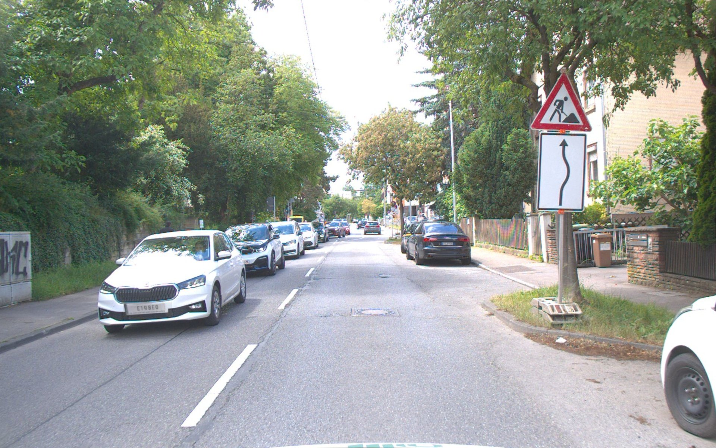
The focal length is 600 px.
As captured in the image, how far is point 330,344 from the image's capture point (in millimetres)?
7661

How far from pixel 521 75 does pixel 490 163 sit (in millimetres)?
18642

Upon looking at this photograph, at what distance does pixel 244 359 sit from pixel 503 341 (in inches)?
128

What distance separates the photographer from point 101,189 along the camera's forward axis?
25122mm

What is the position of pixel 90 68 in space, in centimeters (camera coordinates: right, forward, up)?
(-702, 1545, 370)

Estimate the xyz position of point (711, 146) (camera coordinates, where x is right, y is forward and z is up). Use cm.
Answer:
(630, 1092, 127)

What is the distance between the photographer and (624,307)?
840 cm

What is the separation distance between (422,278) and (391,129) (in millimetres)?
23707

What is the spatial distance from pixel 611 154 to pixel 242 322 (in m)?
16.2

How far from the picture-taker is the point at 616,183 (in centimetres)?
1821

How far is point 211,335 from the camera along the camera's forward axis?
8663mm

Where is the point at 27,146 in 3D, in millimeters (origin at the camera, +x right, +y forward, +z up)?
(-7222, 12937, 1516)

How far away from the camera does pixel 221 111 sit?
4586cm

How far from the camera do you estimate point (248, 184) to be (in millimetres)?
50457

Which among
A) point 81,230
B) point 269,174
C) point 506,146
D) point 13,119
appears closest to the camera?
point 13,119

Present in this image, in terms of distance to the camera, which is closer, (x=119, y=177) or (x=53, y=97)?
(x=53, y=97)

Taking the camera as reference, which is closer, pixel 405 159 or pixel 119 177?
pixel 119 177

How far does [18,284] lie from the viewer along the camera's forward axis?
1230cm

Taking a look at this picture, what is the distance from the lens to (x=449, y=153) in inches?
1583

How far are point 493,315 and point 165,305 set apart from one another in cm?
498

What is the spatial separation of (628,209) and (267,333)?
16.8 metres

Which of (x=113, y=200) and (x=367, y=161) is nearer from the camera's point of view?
(x=113, y=200)

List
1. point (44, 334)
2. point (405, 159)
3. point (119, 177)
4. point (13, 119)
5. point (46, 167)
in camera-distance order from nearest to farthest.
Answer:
point (44, 334) < point (13, 119) < point (46, 167) < point (119, 177) < point (405, 159)
